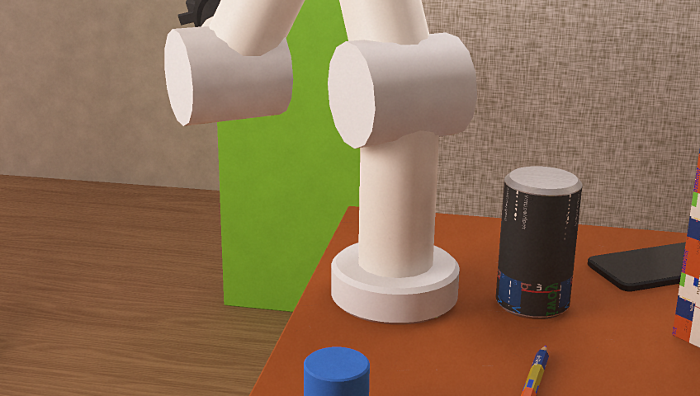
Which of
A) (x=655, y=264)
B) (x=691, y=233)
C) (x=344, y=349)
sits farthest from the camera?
(x=655, y=264)

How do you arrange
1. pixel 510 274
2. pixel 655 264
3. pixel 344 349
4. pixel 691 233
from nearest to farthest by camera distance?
1. pixel 344 349
2. pixel 691 233
3. pixel 510 274
4. pixel 655 264

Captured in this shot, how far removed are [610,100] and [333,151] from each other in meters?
1.204

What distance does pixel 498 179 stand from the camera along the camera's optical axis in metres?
1.201

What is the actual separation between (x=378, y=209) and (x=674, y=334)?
273 mm

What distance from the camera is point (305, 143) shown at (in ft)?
7.553

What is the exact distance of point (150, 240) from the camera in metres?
2.890

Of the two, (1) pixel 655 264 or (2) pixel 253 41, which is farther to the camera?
(1) pixel 655 264

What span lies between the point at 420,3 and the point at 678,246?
0.385 metres

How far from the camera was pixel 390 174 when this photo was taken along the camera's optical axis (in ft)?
2.660

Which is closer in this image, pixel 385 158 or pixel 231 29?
pixel 385 158

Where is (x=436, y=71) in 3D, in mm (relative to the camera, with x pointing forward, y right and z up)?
(784, 70, 102)

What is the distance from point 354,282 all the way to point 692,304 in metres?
0.282

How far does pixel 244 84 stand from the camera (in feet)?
2.847

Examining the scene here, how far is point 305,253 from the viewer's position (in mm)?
2404

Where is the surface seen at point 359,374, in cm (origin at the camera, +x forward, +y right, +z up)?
(65.3, 0.6, -11.9)

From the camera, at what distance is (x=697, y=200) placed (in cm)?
77.7

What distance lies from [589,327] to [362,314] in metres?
0.196

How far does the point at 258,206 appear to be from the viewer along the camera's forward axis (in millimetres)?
2382

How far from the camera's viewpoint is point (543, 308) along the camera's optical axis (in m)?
0.841

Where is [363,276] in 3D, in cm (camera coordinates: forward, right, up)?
(84.5, 1.2, -6.9)

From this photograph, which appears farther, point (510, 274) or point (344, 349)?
point (510, 274)

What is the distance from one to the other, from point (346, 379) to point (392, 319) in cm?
18.8
